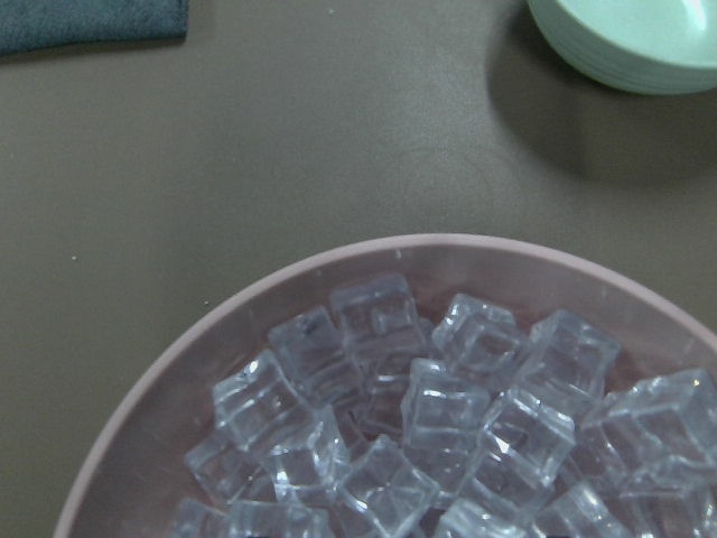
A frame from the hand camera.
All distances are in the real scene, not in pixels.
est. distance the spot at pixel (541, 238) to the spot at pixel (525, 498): 12.1 centimetres
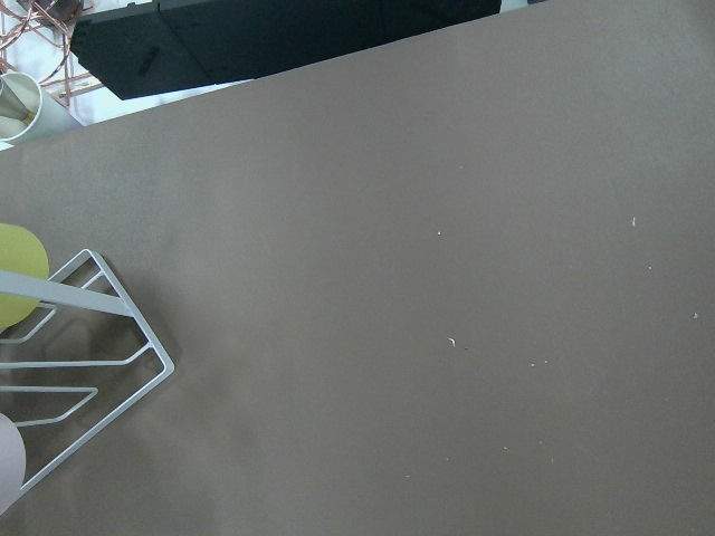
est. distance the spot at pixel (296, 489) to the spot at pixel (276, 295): 15.1 centimetres
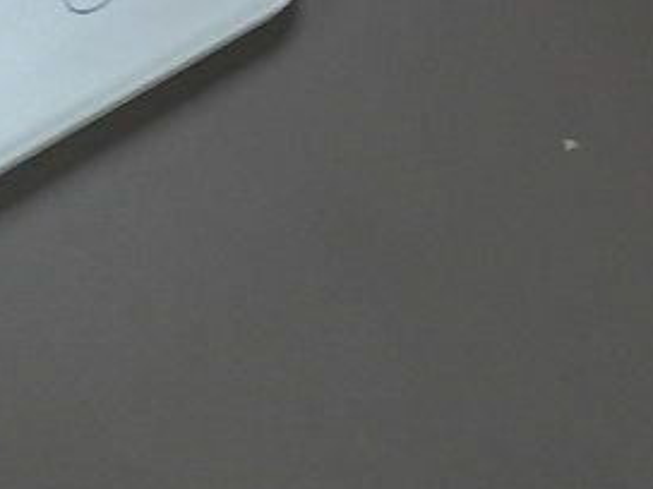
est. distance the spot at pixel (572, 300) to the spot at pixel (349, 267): 8.5 centimetres
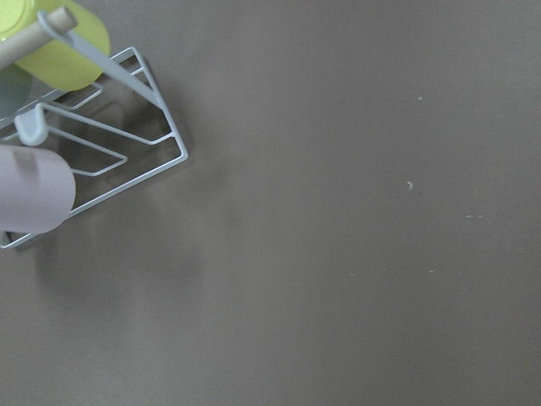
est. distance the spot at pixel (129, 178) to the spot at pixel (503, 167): 36.5 centimetres
